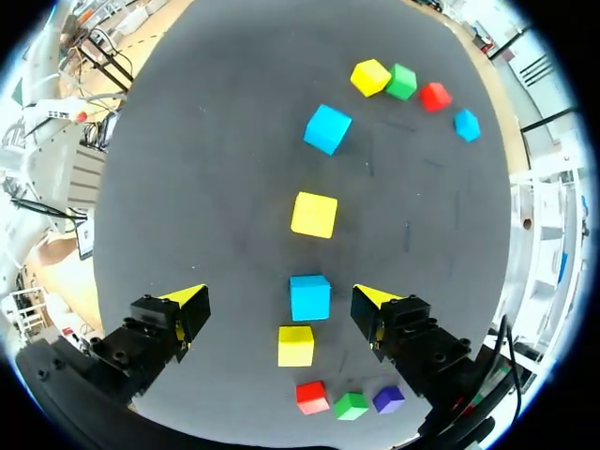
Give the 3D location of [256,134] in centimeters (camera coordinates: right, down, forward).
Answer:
(-3.0, -8.0, 17.6)

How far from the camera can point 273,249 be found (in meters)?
0.173

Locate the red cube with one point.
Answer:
(311, 397)

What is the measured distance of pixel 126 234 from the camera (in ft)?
0.567

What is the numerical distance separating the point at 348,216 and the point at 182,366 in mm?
264

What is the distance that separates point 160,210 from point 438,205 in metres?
0.298

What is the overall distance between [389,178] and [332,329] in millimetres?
160

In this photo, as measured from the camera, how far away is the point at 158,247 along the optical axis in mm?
173

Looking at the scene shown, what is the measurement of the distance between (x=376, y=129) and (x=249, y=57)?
6.77 inches

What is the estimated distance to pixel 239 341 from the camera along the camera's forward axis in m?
0.170

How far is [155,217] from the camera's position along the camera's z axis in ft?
0.569

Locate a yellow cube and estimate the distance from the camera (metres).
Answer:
[296,345], 0.140 metres

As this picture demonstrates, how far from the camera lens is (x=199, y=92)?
0.177m

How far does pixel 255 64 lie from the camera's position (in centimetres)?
17.8

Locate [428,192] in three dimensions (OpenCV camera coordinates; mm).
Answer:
(154, -28, 175)

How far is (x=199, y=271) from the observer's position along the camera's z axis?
172 mm

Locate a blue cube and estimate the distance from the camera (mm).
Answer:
(309, 297), 143 mm

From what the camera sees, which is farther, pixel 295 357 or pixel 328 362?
pixel 328 362

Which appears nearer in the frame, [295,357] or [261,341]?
[295,357]
